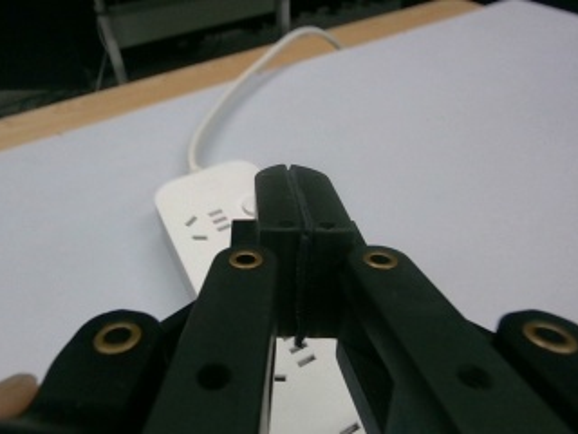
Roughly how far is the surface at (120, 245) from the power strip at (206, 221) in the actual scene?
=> 0.071 m
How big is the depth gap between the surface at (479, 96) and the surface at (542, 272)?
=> 0.143 m
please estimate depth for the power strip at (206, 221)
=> 0.218 m
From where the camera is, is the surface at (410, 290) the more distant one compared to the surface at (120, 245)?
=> no
